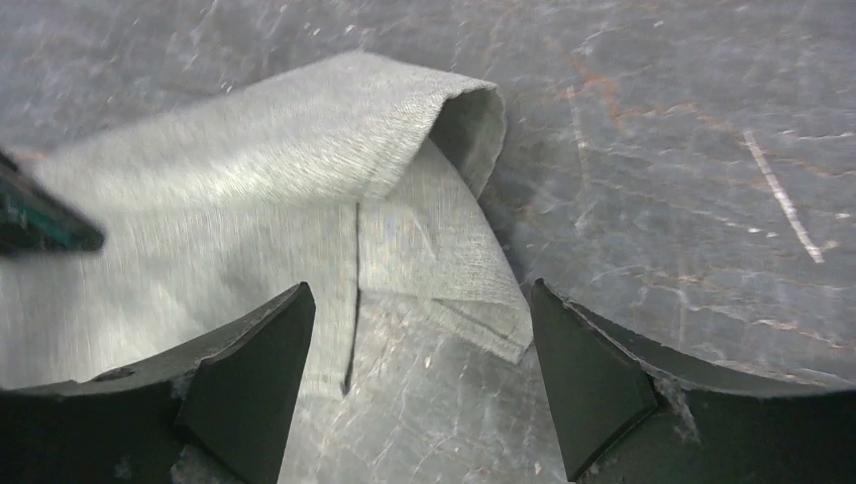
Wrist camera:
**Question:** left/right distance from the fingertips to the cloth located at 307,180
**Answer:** 4.5cm left

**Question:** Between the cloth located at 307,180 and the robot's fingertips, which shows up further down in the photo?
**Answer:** the robot's fingertips

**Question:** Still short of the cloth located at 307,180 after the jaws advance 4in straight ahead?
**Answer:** no

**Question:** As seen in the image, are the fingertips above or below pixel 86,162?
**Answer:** below

